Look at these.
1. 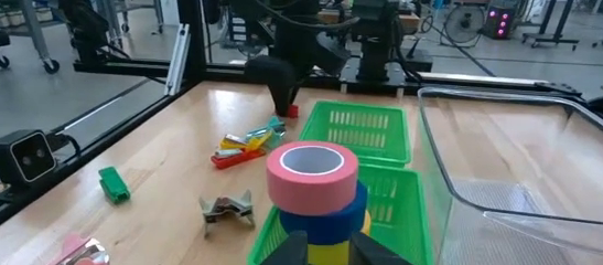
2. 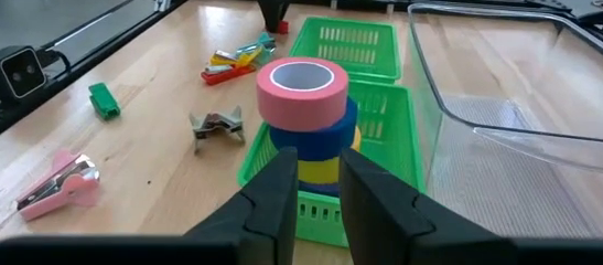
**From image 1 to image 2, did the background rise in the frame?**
Yes

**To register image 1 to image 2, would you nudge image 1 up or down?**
Up

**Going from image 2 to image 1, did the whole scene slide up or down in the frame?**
Down

